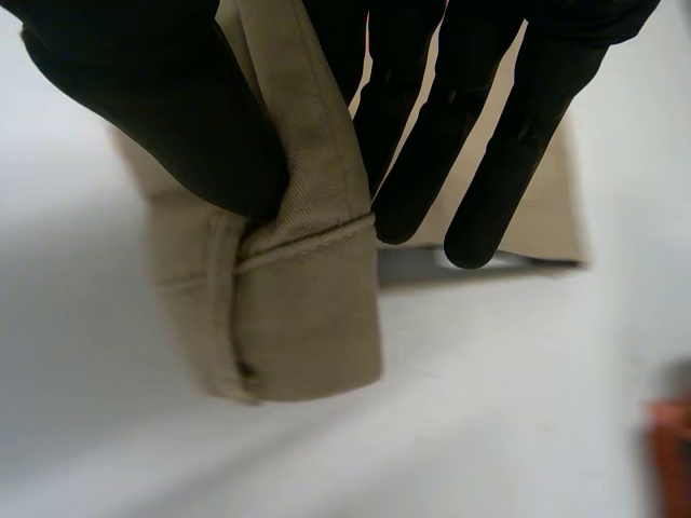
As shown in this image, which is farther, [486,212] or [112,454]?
[112,454]

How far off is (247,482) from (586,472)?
230mm

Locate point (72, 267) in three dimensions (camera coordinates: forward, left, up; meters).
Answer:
(0.165, 0.105, -0.005)

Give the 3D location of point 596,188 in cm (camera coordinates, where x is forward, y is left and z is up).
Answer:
(35.2, -21.3, 5.6)

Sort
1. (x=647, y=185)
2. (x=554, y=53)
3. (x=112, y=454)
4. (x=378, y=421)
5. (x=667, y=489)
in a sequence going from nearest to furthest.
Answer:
(x=554, y=53), (x=112, y=454), (x=378, y=421), (x=667, y=489), (x=647, y=185)

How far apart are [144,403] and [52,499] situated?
4.0 cm

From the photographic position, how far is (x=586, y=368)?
0.982 ft

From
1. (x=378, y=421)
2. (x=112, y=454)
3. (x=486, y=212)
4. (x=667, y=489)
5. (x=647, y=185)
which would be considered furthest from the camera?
(x=647, y=185)

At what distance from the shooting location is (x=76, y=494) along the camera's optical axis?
150 millimetres

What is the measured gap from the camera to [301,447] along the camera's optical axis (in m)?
0.19

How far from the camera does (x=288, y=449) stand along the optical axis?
19.0cm

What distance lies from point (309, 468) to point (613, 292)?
10.92 inches

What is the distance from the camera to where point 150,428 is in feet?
0.54

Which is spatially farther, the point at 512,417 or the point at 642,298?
the point at 642,298

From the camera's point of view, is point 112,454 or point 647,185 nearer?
point 112,454

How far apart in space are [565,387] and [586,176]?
0.578 feet

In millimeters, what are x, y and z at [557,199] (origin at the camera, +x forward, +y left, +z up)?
(324, -165, 43)

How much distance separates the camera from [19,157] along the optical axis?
16.4 centimetres

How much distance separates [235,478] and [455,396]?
0.13 meters

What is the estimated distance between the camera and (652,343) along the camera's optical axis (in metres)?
0.34

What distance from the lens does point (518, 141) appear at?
120 mm

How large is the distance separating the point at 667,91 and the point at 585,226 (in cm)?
26.9

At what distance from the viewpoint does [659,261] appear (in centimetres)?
37.7
